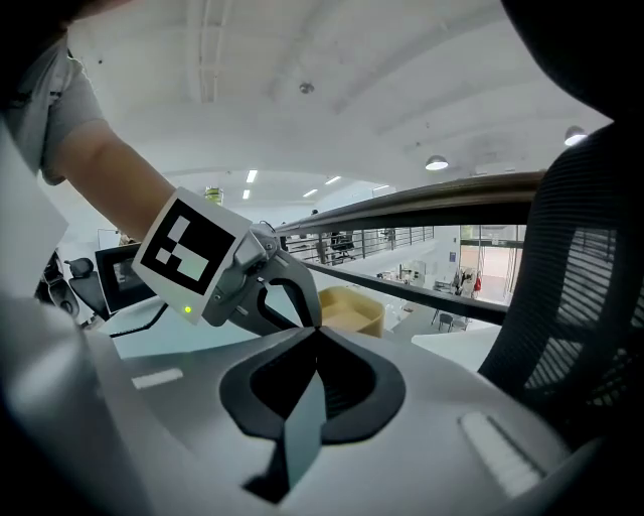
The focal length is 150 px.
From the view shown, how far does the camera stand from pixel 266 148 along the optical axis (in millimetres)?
2369

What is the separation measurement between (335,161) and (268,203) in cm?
389.9

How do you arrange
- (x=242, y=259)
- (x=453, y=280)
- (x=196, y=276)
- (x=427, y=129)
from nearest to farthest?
(x=196, y=276)
(x=242, y=259)
(x=427, y=129)
(x=453, y=280)

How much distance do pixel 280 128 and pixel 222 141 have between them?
1.097m

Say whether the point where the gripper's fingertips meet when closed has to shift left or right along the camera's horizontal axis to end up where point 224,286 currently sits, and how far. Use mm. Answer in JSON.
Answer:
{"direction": "left", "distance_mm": 77}

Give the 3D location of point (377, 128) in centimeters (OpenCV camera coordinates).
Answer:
(159.6, -329.9, 322.1)

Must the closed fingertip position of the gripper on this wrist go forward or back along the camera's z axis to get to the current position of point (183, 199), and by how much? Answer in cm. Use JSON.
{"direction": "back", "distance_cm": 2.2}

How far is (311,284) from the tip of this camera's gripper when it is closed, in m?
0.072

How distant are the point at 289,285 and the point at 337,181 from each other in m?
6.243

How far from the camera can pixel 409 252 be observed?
4.783 meters

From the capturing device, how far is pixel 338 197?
6.260 metres

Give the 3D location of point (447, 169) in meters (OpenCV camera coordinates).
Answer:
(4.674, -2.998, 4.098)

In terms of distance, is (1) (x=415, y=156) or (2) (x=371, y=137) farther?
(1) (x=415, y=156)

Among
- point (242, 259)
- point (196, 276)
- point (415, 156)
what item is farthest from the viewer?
point (415, 156)

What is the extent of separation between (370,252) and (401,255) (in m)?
1.194

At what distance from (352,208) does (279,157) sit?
2.806 m

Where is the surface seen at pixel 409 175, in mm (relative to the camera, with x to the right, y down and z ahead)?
(3323, -2803, 4710)

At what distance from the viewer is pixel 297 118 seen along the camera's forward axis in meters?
2.489

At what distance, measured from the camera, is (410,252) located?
481.5cm

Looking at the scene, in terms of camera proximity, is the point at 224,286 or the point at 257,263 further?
the point at 257,263

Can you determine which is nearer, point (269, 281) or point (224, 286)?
point (224, 286)

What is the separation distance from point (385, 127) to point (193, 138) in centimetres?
430.1

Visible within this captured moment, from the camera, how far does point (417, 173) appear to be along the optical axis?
469.8 centimetres

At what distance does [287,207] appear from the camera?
6.616 m

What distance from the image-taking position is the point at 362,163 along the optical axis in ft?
11.688

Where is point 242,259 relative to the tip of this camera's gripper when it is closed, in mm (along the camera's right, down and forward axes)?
(-56, -48, 13)

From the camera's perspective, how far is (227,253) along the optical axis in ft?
0.350
